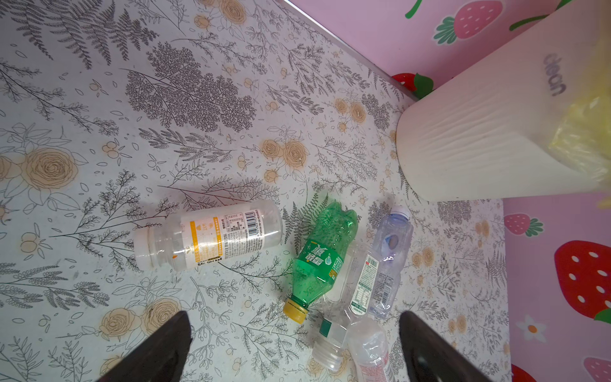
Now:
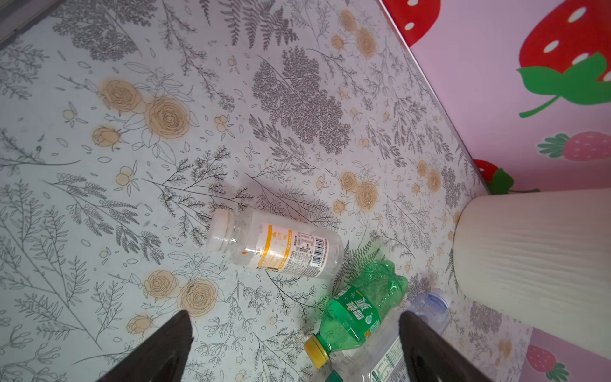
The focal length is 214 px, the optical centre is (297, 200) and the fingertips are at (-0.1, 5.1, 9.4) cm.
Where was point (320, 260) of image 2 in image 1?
[258, 230]
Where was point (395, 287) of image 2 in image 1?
[351, 223]
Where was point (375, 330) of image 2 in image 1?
[341, 267]
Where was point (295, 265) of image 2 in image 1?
[234, 245]
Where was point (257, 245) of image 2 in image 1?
[184, 244]
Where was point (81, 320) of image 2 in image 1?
out of view
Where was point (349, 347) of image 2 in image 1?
[323, 292]
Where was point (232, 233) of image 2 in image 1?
[156, 245]
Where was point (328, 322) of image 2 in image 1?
[303, 281]
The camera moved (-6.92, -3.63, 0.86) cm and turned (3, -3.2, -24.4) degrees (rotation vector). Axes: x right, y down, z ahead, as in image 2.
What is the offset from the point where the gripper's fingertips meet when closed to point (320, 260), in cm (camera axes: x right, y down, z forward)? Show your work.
In image 1: (258, 230)
Lens distortion: small
Corrected for the turn = (258, 230) rotated by (-3, 3.2, 24.4) degrees = (258, 225)
Parallax in x = 258 - 320 = -62 px
Pixels from centre = 258 - 297 = -39 px
Depth = (focal length × move right - pixels from centre × move ahead) / parallax = (214 × (-6.92) - (-39) × 0.86) / (-62) = (-1480.88 - (-33.54)) / (-62) = -1447.34 / (-62) = 23.3 cm
Right of the camera ≈ 2.6 cm
Down from the camera ≈ 6.2 cm
Offset = (right, down, depth) - fingertips = (2.6, 6.2, 23.3) - (-0.1, 5.1, 9.4) = (2.7, 1.1, 13.9) cm
If I closed now, would that point be between the fingertips? no
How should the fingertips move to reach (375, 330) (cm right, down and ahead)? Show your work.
In image 1: (341, 267)
Lens distortion: small
Corrected for the turn = (341, 267) rotated by (-3, 3.2, 24.4) degrees = (319, 295)
Parallax in x = 319 - 375 = -56 px
Pixels from centre = 319 - 297 = 22 px
Depth = (focal length × move right - pixels from centre × move ahead) / parallax = (214 × (-6.92) - 22 × 0.86) / (-56) = (-1480.88 - 18.92) / (-56) = -1499.8 / (-56) = 26.8 cm
Right of the camera ≈ 9.9 cm
Down from the camera ≈ 15.2 cm
Offset = (right, down, depth) - fingertips = (9.9, 15.2, 26.8) - (-0.1, 5.1, 9.4) = (10.0, 10.1, 17.4) cm
If I closed now, would that point be between the fingertips? no
